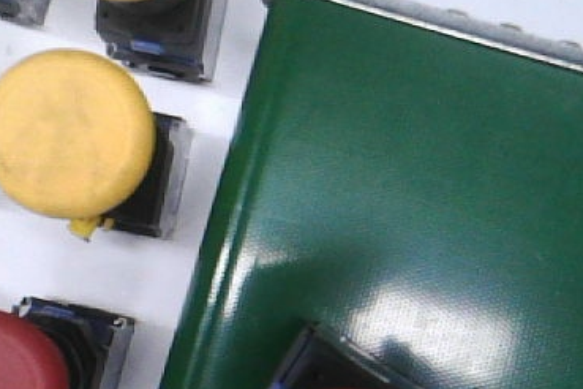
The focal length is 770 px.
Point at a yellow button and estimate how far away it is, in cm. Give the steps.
Position in the image: (68, 120)
Opposite edges: (29, 208), (104, 59)
Size in pixels = sqrt((104 - 29)^2 + (208 - 59)^2) = 167 px
Actual size ≈ 3.7 cm
Depth = focal length * actual size / size in pixels = 770 * 3.7 / 167 = 17.1 cm
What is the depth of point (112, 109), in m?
0.174
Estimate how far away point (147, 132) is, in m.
0.176
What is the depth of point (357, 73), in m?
0.183
